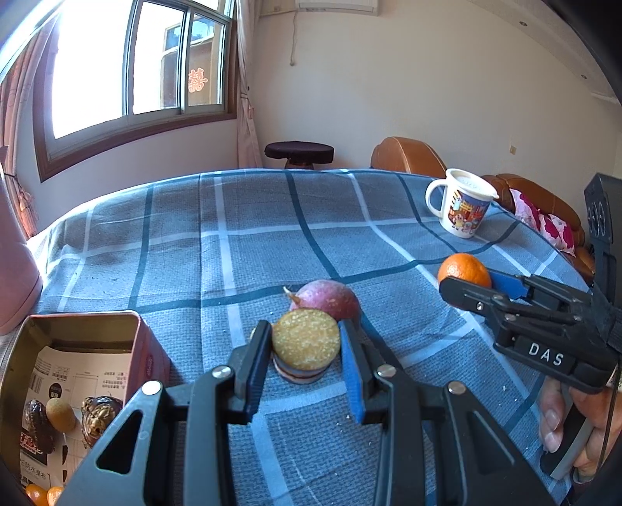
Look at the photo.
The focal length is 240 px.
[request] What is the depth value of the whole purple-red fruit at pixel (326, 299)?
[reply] roughly 15.0 centimetres
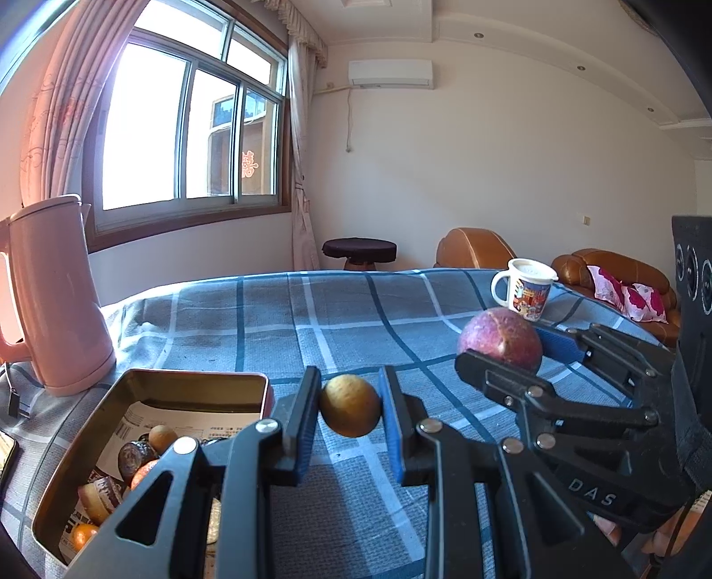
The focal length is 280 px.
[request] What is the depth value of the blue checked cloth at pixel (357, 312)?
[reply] roughly 40.6 centimetres
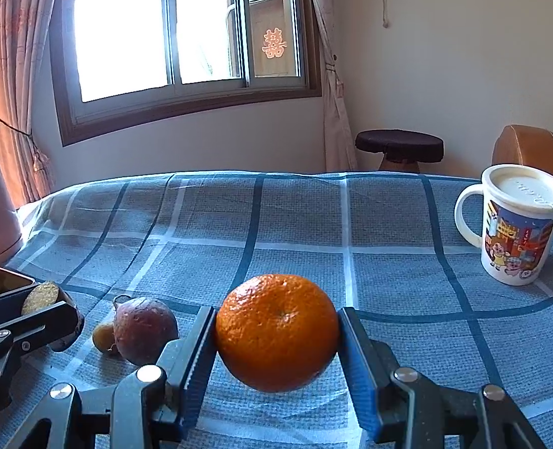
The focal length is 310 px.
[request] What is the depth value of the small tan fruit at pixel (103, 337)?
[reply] roughly 19.7 centimetres
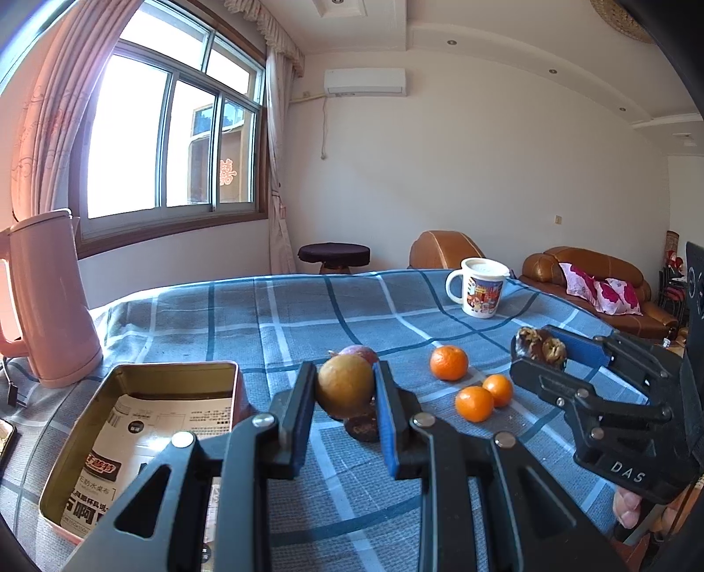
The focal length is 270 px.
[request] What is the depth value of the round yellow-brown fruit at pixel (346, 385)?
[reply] roughly 10.2 centimetres
